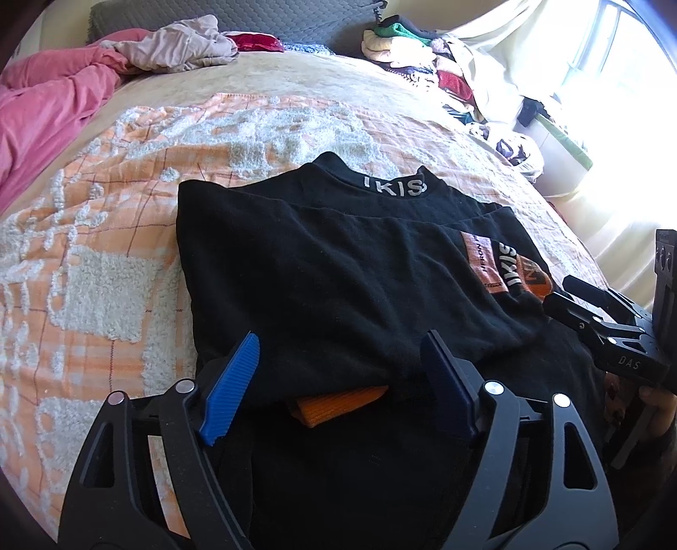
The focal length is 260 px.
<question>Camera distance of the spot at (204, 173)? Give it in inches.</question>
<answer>9.0 in</answer>
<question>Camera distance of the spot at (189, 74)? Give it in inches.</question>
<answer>21.5 in</answer>
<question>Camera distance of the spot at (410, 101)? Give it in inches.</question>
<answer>27.1 in</answer>
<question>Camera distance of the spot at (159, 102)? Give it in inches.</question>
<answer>14.6 in</answer>
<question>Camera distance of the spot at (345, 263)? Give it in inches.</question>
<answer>6.5 in</answer>
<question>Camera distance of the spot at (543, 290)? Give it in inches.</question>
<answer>8.6 in</answer>
